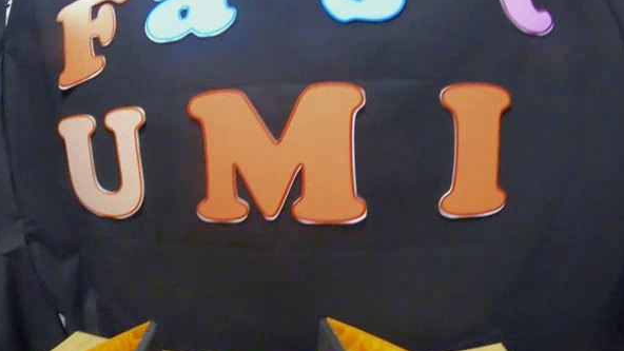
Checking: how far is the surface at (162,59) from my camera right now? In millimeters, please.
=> Estimated at 697mm.
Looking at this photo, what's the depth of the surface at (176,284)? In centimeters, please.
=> The surface at (176,284) sits about 78.2cm away.
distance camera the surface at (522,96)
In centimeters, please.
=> The surface at (522,96) sits about 61.7cm away.
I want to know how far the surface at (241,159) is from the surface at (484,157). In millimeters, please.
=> It comes to 499mm.
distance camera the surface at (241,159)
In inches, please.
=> Looks like 27.5in.
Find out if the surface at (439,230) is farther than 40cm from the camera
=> yes
